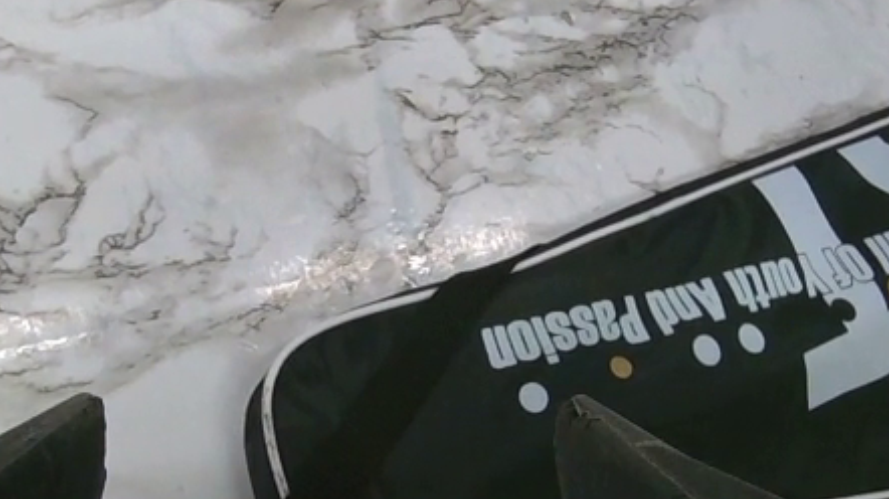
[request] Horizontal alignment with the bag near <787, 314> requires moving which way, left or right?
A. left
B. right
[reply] B.
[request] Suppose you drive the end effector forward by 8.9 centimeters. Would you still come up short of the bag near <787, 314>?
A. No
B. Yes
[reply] B.
